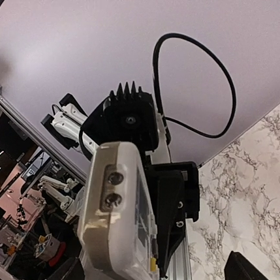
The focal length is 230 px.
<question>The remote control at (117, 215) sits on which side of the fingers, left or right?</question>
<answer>left</answer>
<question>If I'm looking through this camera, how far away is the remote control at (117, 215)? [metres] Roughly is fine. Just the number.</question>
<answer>0.07</answer>
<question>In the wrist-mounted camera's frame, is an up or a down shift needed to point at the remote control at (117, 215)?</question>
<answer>up</answer>
